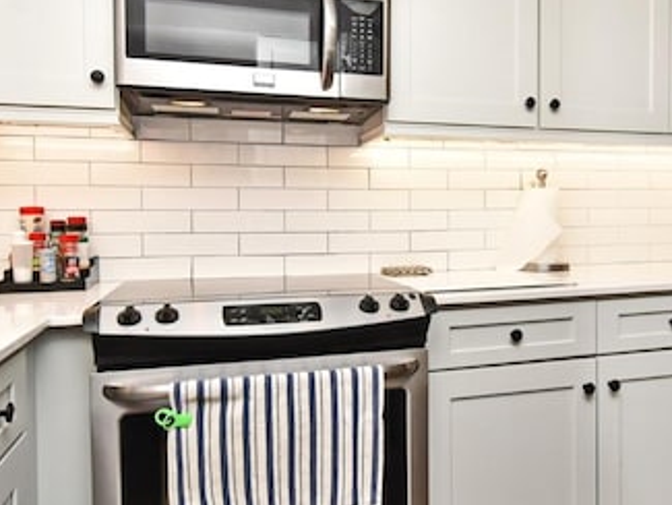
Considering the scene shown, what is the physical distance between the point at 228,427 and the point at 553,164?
1.67m

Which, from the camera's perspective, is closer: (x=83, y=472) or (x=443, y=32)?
(x=83, y=472)

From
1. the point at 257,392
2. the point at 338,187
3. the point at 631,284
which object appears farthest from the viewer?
the point at 338,187

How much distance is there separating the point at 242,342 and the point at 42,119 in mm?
859

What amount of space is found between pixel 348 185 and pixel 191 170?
55cm

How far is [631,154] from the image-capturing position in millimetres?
2514

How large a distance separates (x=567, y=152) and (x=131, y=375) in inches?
72.9

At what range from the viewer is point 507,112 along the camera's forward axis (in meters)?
2.03

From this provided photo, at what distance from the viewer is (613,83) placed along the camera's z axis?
2.11 metres

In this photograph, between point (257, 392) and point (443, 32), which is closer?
point (257, 392)

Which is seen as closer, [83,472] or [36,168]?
[83,472]

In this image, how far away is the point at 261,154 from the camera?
7.14ft

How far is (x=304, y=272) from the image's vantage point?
7.29 ft

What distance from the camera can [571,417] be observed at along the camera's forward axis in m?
1.84

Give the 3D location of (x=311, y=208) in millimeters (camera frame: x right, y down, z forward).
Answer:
(-83, -163, 2225)

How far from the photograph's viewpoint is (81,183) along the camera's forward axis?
2.08m

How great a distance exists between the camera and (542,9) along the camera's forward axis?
203 centimetres

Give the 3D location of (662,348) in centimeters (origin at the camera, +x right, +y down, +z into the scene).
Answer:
(105, 31, 191)

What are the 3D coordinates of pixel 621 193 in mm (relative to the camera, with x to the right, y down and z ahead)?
(1210, -251, 2509)

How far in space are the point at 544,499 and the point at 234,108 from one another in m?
1.55

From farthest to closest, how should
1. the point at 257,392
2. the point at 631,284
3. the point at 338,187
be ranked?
the point at 338,187, the point at 631,284, the point at 257,392

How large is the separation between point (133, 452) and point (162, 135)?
1.05 meters

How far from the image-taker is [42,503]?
1557 millimetres
